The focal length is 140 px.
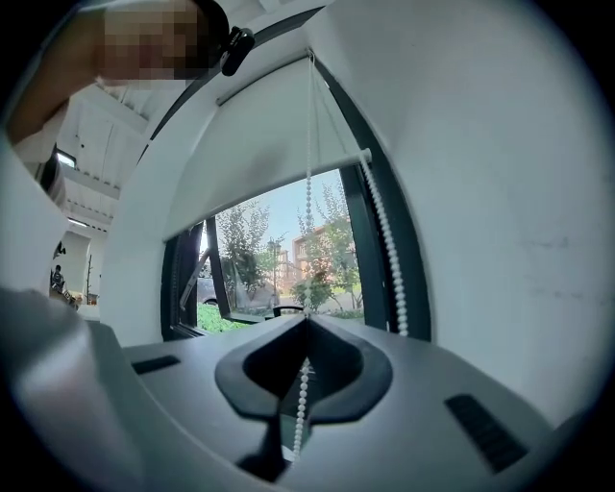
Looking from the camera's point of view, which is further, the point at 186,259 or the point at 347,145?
the point at 186,259

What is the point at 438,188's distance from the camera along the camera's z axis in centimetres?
10.5

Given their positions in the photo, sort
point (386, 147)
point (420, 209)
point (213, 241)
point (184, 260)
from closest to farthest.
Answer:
point (420, 209) < point (386, 147) < point (184, 260) < point (213, 241)

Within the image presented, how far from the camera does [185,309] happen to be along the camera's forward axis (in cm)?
46.3

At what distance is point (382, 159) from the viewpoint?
0.204 meters

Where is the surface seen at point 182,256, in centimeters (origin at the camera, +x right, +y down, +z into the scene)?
(-52.1, 5.7, 49.3)

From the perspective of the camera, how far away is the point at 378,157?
0.210 meters

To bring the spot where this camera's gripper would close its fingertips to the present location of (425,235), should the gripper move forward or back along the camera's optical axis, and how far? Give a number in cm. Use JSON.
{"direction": "forward", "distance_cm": 3.3}

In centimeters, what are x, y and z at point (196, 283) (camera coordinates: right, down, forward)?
(-49.6, 18.6, 54.5)

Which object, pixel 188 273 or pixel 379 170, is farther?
pixel 188 273

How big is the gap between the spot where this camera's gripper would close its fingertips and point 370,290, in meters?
0.139

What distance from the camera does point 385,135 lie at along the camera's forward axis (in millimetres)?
179

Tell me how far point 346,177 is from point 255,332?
11.13 inches

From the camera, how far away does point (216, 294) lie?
2.006ft

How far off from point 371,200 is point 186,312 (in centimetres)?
74.7

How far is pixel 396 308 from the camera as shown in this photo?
184 millimetres

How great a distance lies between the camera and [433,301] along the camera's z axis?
127 mm

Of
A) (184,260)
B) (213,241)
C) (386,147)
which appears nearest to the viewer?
(386,147)

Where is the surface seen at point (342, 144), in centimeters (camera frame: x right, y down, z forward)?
(6.8, -18.9, 24.5)

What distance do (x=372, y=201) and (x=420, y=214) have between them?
0.340 ft

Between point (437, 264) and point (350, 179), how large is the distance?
0.208m

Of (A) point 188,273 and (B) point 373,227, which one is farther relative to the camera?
(A) point 188,273

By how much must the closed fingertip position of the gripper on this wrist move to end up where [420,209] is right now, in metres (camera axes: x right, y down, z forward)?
(0.138, -0.092, 0.035)

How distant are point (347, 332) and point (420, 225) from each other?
153 mm

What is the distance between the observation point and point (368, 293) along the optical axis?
20.0 cm

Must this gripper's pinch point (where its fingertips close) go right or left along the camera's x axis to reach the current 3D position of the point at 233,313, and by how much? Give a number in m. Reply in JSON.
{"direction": "left", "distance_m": 0.341}
